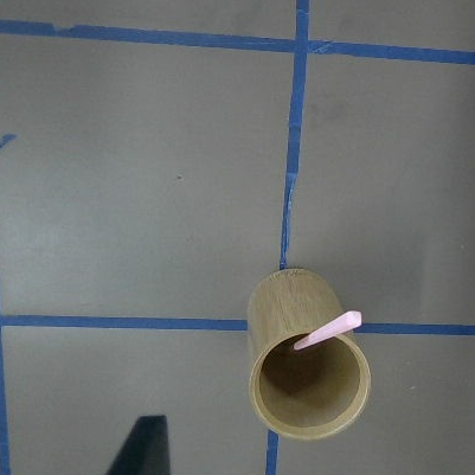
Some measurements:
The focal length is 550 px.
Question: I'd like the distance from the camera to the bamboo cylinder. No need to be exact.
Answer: Roughly 423 mm

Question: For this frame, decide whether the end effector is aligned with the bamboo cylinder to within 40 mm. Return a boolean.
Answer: False

